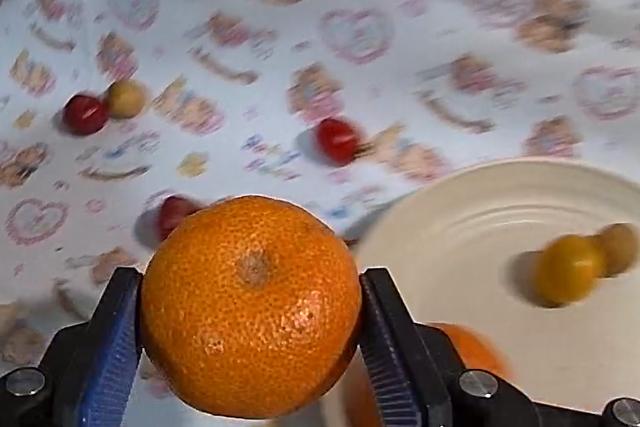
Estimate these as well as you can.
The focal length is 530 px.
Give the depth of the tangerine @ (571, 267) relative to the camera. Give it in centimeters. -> 18.2 centimeters
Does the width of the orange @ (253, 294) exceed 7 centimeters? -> nope
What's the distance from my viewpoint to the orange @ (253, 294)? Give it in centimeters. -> 10.6 centimeters
